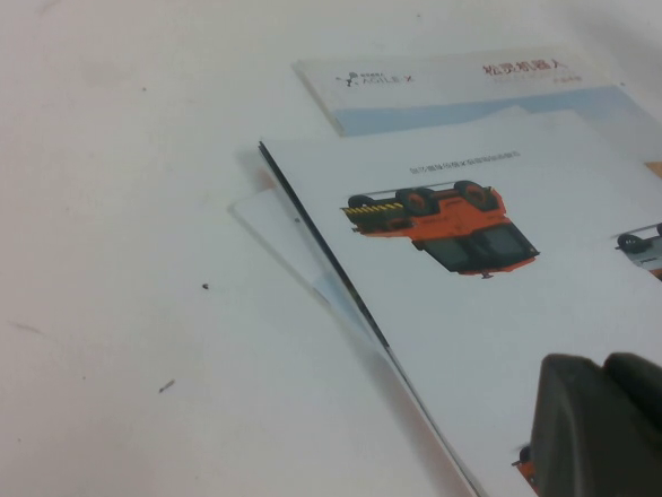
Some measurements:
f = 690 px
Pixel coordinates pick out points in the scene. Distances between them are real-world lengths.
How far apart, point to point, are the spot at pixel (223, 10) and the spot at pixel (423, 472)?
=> ~31.3 cm
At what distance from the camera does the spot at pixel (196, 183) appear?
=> ~32.1 cm
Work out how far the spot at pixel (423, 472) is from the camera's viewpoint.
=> ~23.7 cm
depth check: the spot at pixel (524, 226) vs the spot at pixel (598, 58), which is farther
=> the spot at pixel (598, 58)
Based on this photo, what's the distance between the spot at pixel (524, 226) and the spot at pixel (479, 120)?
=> ~9.4 cm
